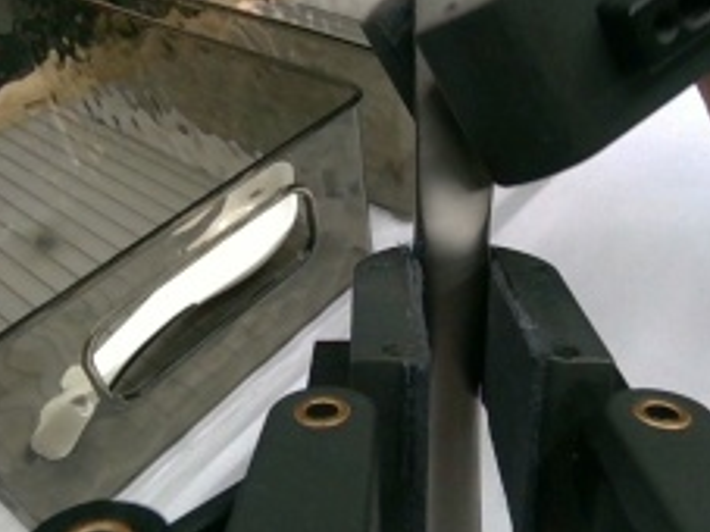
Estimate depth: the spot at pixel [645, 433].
0.064 meters from the camera.
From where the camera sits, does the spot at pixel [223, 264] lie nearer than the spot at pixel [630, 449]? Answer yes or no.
no
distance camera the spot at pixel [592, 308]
Its depth is about 0.245 meters.
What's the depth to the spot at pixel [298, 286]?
Maybe 0.238 meters.
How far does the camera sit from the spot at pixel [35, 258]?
The depth is 0.297 meters.
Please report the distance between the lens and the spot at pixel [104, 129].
It's about 0.372 meters away.
